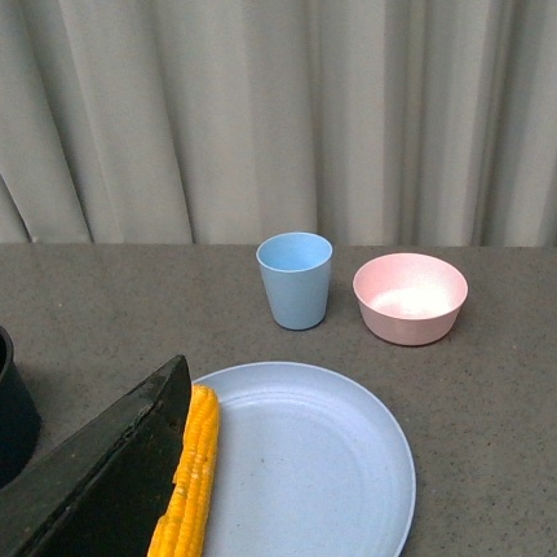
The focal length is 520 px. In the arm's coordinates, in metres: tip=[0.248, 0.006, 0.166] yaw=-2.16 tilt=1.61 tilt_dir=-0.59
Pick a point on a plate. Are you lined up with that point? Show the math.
Plate: pixel (304, 462)
Going straight down, the gripper lands: below the picture
Offset right in the picture ≈ -0.051 m
Offset up in the picture ≈ 0.200 m
Picture right, in the arm's axes = (cos(yaw), sin(yaw)) = (cos(-2.16), sin(-2.16)) = (-0.556, -0.831)
Picture up, in the arm's axes = (-sin(yaw), cos(yaw)) = (0.831, -0.556)
Move = offset right × picture right + offset up × picture up = -0.051 × (-0.556, -0.831) + 0.200 × (0.831, -0.556) = (0.195, -0.069) m
New position = tip + move = (0.248, 0.006) + (0.195, -0.069) = (0.443, -0.063) m
Length of the move = √(0.195² + (-0.069)²) = 0.207 m
Lined up (within 0.02 m)? 0.207 ≥ 0.02, so no
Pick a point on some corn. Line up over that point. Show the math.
Corn: pixel (189, 480)
Going straight down, the gripper lands: below the picture
Offset right in the picture ≈ -0.123 m
Offset up in the picture ≈ 0.155 m
Picture right, in the arm's axes = (cos(yaw), sin(yaw)) = (cos(-2.16), sin(-2.16)) = (-0.556, -0.831)
Picture up, in the arm's axes = (-sin(yaw), cos(yaw)) = (0.831, -0.556)
Move = offset right × picture right + offset up × picture up = -0.123 × (-0.556, -0.831) + 0.155 × (0.831, -0.556) = (0.197, 0.016) m
New position = tip + move = (0.248, 0.006) + (0.197, 0.016) = (0.445, 0.022) m
Length of the move = √(0.197² + 0.016²) = 0.198 m
Lined up before the move (within 0.02 m)? 0.198 ≥ 0.02, so no
